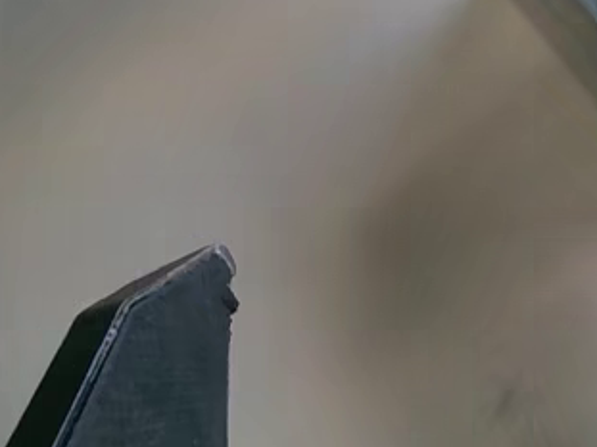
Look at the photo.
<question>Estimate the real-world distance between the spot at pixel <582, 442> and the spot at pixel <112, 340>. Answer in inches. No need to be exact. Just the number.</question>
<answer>3</answer>
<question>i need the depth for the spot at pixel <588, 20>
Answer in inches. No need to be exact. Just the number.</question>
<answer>4</answer>
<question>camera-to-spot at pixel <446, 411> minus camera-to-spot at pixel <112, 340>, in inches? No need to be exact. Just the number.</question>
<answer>2</answer>
